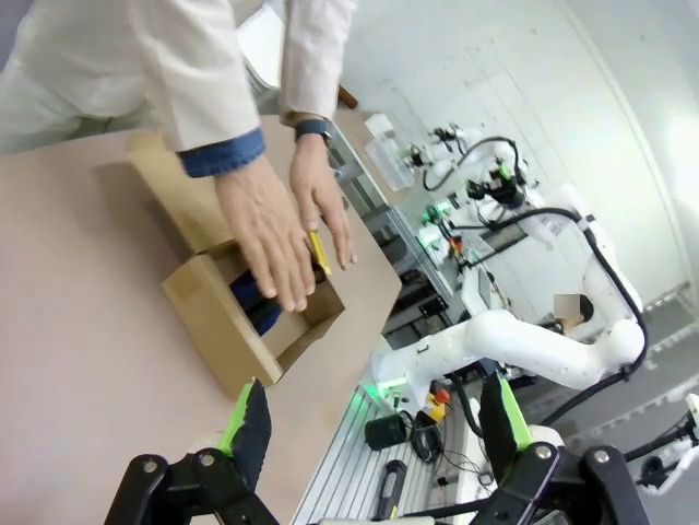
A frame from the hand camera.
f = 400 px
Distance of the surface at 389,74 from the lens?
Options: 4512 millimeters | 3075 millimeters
3075 millimeters

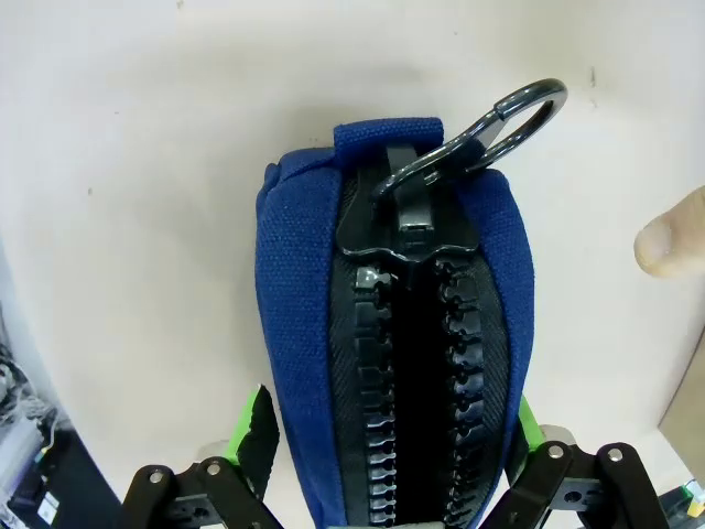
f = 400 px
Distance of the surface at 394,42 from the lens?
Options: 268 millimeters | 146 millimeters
146 millimeters

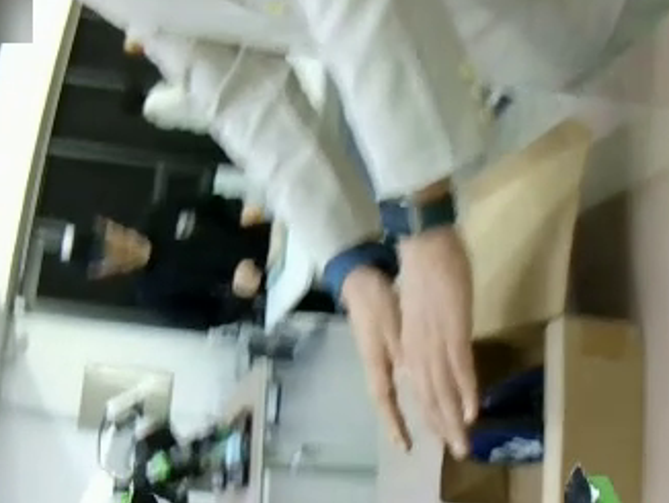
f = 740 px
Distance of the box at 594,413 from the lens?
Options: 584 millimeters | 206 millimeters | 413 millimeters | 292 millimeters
584 millimeters

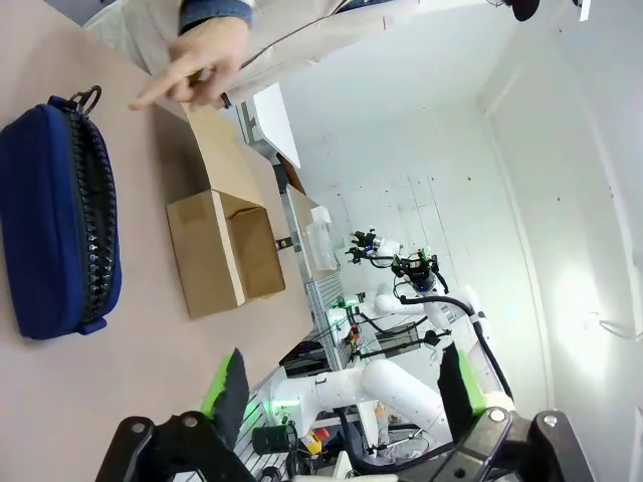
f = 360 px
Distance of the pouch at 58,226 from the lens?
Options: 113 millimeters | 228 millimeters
228 millimeters

